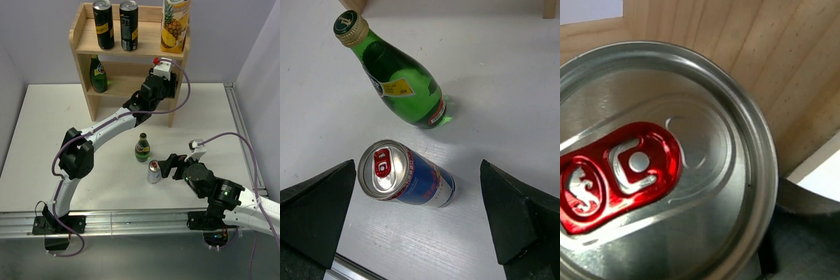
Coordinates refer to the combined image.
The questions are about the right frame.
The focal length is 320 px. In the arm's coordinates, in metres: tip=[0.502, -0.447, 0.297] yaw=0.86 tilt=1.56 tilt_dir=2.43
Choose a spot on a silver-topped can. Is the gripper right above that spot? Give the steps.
Silver-topped can: pixel (638, 173)
Going straight down, the gripper lands at: (642, 185)
Error right in the picture: about -0.009 m
Error up in the picture: about -0.048 m, ignoring height (the point only appears above the landing spot because of the viewpoint)
Picture right, in the arm's axes = (cos(yaw), sin(yaw)) = (cos(0.86), sin(0.86)) = (0.652, 0.758)
Picture up, in the arm's axes = (-sin(yaw), cos(yaw)) = (-0.758, 0.652)
Move = error right * picture right + error up * picture up = -0.009 * (0.652, 0.758) + (-0.048) * (-0.758, 0.652) = (0.031, -0.038) m
New position = tip + move = (0.502, -0.447) + (0.031, -0.038) = (0.533, -0.485) m
Length of the move = sqrt(0.031^2 + (-0.038)^2) = 0.049 m
Lined up (within 0.02 m)? 0.049 >= 0.02, so no
